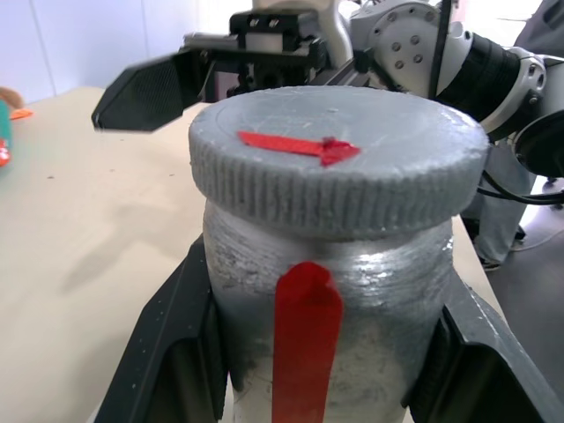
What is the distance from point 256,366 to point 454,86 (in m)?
0.238

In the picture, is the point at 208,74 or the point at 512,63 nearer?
the point at 208,74

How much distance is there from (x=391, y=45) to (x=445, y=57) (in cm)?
3.6

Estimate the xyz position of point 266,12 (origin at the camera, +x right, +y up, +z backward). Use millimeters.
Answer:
(-7, 89, -154)

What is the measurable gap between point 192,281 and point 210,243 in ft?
0.038

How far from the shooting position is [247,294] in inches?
2.29

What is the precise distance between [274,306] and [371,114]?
4.0 centimetres

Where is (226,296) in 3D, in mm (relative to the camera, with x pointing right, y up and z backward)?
(-10, -15, -61)

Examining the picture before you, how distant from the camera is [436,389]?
0.063 metres

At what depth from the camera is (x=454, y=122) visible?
0.208 ft

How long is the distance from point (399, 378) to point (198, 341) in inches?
1.44

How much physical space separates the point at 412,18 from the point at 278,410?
24.3 centimetres

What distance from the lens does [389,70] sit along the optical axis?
9.47 inches

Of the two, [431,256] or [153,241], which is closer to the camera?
[431,256]

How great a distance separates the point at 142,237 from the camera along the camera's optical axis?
31.2 centimetres

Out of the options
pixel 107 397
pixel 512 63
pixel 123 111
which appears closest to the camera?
pixel 107 397

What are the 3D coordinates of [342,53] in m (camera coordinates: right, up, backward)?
(0.029, 0.078, -0.169)

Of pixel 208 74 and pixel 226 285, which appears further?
pixel 208 74

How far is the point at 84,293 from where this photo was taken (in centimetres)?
25.4

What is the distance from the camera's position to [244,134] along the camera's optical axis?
59 mm

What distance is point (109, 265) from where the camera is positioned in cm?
28.0

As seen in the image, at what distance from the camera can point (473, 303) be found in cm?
6.4

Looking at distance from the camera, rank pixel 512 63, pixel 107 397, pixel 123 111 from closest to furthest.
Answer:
pixel 107 397 < pixel 123 111 < pixel 512 63
